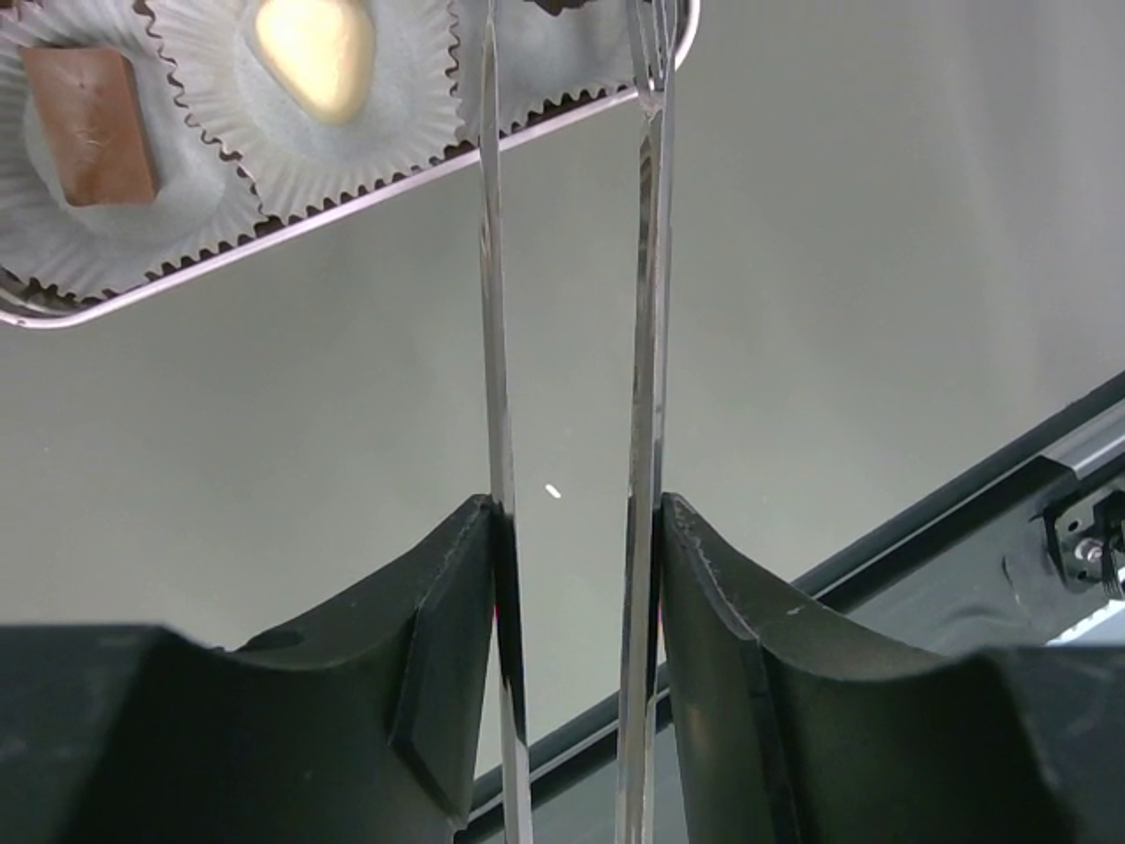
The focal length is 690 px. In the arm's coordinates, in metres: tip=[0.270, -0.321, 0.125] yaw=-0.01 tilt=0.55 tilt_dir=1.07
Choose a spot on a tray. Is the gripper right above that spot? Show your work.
Tray: at (25, 306)
Going straight down, the gripper lands at: (495, 367)
Offset right in the image ≈ -0.114 m
Offset up in the image ≈ 0.041 m
Image right, in the arm's axes = (cos(yaw), sin(yaw)) = (cos(-0.01), sin(-0.01)) = (1.000, -0.010)
Image up, in the arm's axes = (-sin(yaw), cos(yaw)) = (0.010, 1.000)
Move = offset right * image right + offset up * image up = -0.114 * (1.000, -0.010) + 0.041 * (0.010, 1.000) = (-0.114, 0.042) m
Goal = tip + move = (0.270, -0.321) + (-0.114, 0.042) = (0.156, -0.279) m
Distance to move = sqrt((-0.114)^2 + 0.042^2) = 0.121 m
Lined up (within 0.02 m)? 0.121 >= 0.02, so no
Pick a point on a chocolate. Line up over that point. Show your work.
Chocolate: at (83, 88)
Going straight down, the gripper lands at: (495, 367)
Offset right in the image ≈ -0.099 m
Offset up in the image ≈ 0.088 m
Image right, in the arm's axes = (cos(yaw), sin(yaw)) = (cos(-0.01), sin(-0.01)) = (1.000, -0.010)
Image up, in the arm's axes = (-sin(yaw), cos(yaw)) = (0.010, 1.000)
Move = offset right * image right + offset up * image up = -0.099 * (1.000, -0.010) + 0.088 * (0.010, 1.000) = (-0.098, 0.089) m
Goal = tip + move = (0.270, -0.321) + (-0.098, 0.089) = (0.172, -0.232) m
Distance to move = sqrt((-0.098)^2 + 0.089^2) = 0.132 m
Lined up already (within 0.02 m)? 0.132 >= 0.02, so no
